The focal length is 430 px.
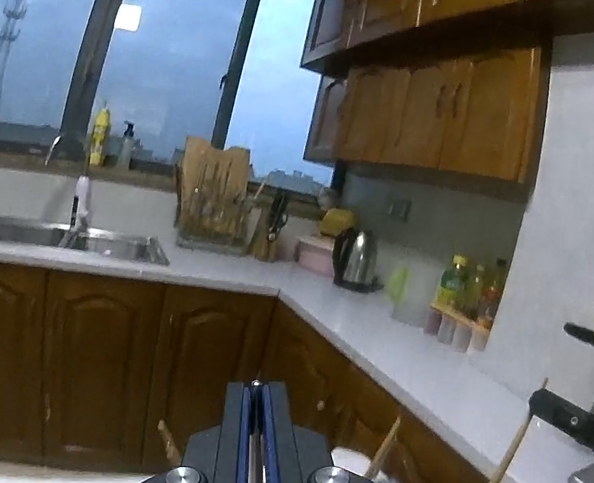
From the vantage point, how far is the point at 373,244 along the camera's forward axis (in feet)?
5.211

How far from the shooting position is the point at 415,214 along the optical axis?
165.1cm

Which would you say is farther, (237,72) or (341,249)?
(237,72)

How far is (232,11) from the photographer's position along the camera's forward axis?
1811 mm

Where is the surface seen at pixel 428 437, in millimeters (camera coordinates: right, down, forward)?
(240, 336, 669)

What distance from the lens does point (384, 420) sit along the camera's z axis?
78.1 centimetres

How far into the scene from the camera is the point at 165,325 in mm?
1196

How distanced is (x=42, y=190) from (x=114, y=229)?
340mm

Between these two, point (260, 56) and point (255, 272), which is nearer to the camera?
point (255, 272)

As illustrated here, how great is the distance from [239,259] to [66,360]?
75.7 centimetres

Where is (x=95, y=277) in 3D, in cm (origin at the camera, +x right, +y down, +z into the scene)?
(-55.4, 9.2, 108.3)

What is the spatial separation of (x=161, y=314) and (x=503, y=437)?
3.129 feet

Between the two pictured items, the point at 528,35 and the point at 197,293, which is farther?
the point at 197,293

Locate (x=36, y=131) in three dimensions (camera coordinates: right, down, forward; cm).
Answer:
(-108.9, -50.0, 153.9)

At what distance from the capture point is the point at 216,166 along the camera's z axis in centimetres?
160.0

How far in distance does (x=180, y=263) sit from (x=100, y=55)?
1.056m

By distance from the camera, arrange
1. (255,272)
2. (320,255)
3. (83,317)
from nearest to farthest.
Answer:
(83,317) → (255,272) → (320,255)

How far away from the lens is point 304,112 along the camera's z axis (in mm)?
2039

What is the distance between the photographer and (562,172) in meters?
0.839

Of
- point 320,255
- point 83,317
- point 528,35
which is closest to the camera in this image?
point 528,35

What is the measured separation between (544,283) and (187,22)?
1.756 metres

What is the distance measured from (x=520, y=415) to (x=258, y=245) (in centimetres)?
120.8

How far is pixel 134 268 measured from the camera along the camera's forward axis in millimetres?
1137
